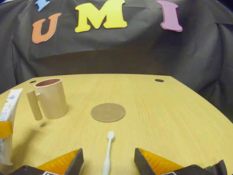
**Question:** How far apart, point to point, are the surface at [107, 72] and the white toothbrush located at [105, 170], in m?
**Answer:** 0.647

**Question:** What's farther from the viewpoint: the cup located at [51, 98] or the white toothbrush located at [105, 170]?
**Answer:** cup

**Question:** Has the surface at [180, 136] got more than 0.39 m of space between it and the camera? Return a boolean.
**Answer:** False

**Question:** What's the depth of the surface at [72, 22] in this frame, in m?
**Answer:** 0.604

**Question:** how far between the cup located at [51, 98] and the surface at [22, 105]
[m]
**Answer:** 0.251

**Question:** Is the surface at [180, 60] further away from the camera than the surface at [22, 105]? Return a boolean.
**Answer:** True

